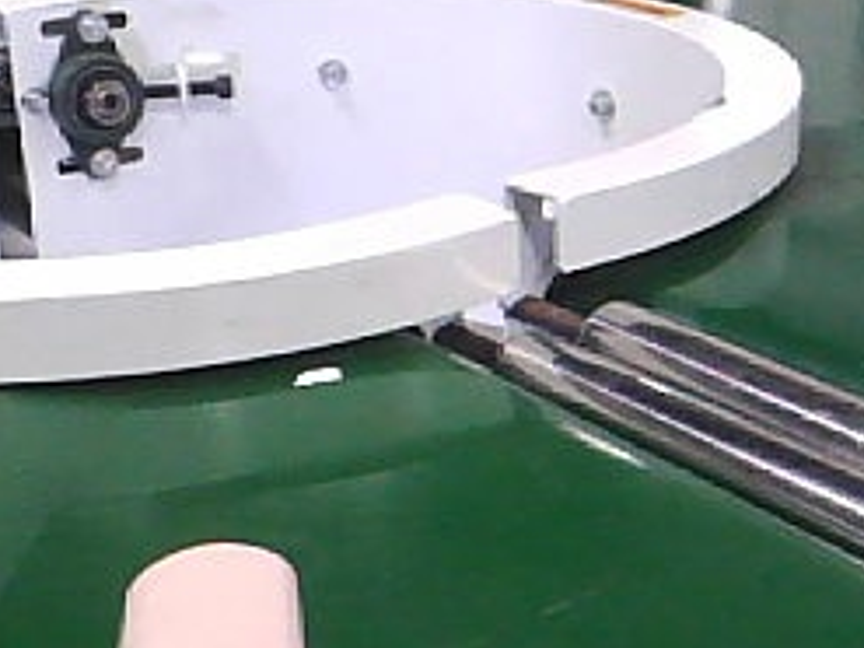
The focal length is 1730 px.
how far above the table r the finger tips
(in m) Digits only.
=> 0.171
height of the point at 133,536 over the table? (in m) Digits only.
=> 0.000
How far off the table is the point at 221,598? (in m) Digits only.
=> 0.059
